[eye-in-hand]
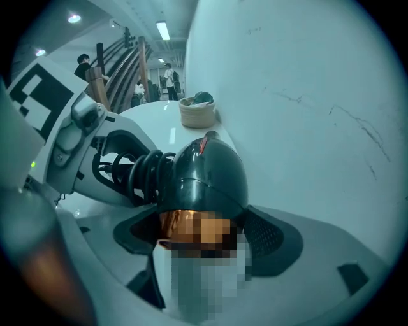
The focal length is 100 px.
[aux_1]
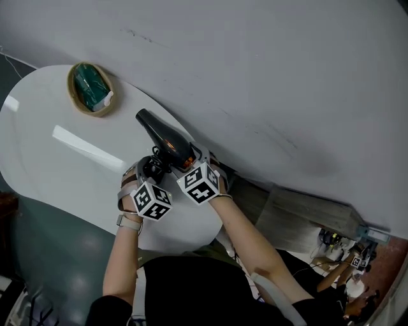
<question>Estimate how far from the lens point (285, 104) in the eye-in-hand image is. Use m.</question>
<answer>approx. 0.117 m</answer>
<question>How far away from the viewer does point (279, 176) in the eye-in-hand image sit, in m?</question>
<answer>approx. 0.143 m</answer>
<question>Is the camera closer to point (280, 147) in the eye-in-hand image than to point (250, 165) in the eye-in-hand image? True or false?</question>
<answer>true</answer>
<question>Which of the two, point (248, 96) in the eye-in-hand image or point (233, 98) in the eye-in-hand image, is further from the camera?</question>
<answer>point (233, 98) in the eye-in-hand image</answer>
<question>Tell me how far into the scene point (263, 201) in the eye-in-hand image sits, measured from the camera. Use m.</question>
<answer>approx. 0.179 m</answer>
